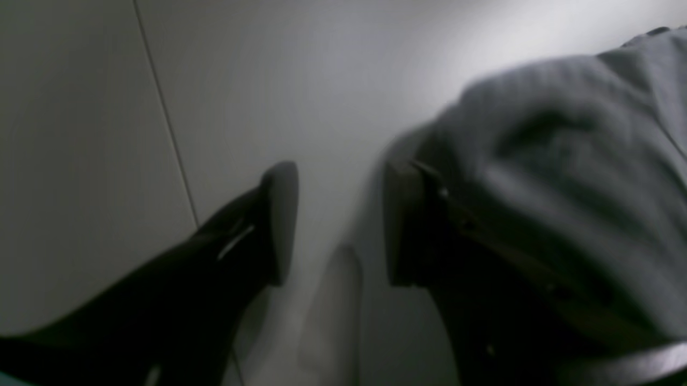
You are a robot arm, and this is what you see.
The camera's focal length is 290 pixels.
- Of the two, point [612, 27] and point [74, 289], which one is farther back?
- Farther: point [612, 27]
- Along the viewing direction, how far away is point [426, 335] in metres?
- It's about 0.142 meters away.
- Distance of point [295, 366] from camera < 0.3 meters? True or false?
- true
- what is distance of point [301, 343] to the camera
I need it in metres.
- Roughly 0.128 meters.
